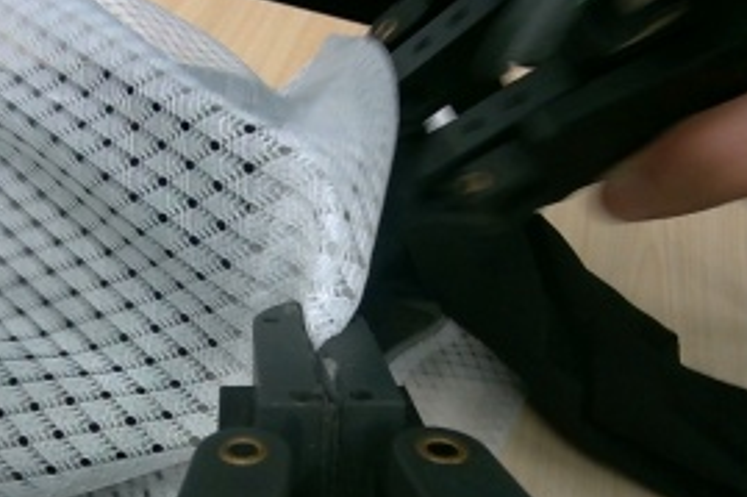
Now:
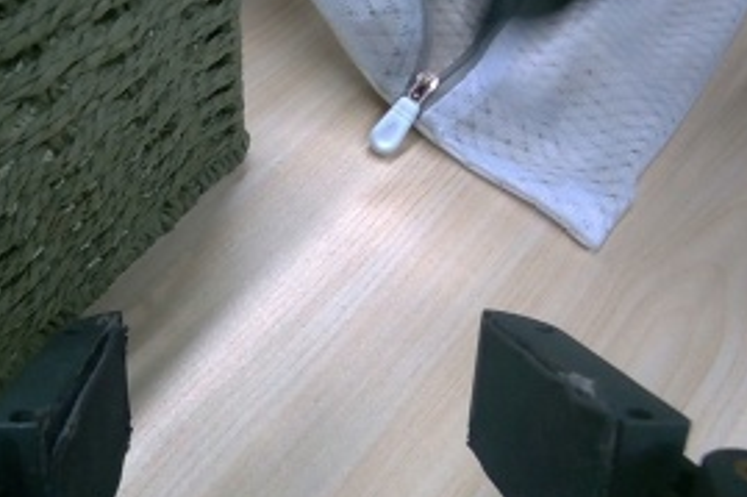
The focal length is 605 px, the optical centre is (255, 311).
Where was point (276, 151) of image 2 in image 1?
out of view
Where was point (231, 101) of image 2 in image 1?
out of view
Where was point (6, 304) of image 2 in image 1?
out of view
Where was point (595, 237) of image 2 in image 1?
out of view
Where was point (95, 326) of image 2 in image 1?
on the gripper
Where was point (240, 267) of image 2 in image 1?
out of view
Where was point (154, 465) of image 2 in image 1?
out of view
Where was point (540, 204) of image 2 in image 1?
out of view
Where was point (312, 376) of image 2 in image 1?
out of view
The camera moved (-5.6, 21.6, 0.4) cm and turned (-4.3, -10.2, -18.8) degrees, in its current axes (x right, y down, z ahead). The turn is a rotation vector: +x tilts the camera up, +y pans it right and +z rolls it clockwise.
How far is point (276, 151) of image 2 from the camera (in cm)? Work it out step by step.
Same point in image 1: out of view, so can't triangulate
Depth by eye ~ 20.6 cm
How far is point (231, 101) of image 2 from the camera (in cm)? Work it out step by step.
Same point in image 1: out of view, so can't triangulate
Depth by eye ~ 17.7 cm
